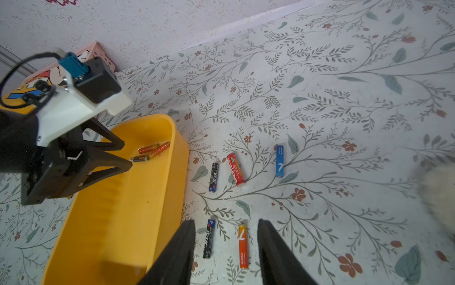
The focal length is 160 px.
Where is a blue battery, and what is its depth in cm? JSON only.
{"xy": [280, 149], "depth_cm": 22.9}
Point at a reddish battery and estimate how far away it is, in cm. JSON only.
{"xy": [233, 160], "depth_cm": 24.3}
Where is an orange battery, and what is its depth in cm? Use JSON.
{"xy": [242, 228], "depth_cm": 20.3}
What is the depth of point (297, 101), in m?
0.267
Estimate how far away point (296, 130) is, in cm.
24.5
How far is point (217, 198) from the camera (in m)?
0.238
